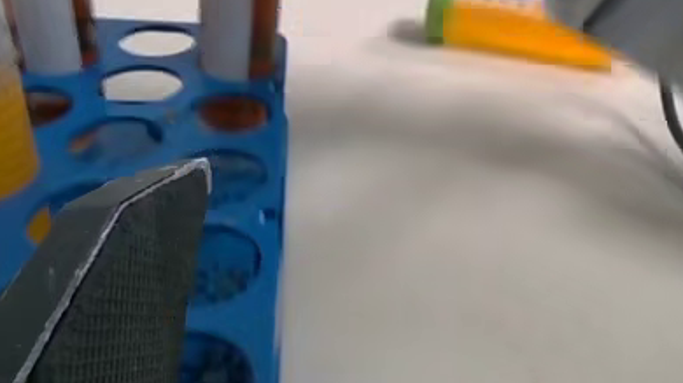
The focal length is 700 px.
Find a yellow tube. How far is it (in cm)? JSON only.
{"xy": [494, 23], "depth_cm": 37.4}
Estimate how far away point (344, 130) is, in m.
0.299
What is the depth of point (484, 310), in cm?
21.8
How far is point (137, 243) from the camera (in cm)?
7.6
